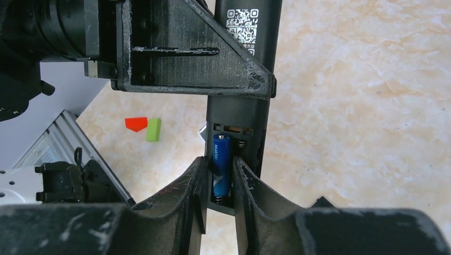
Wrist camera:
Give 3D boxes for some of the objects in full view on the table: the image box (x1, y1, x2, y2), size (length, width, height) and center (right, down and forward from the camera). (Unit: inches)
- red block: [125, 117, 148, 132]; [1.4, 0.9, 1.3]; [-7.7, -0.3, 20.1] in

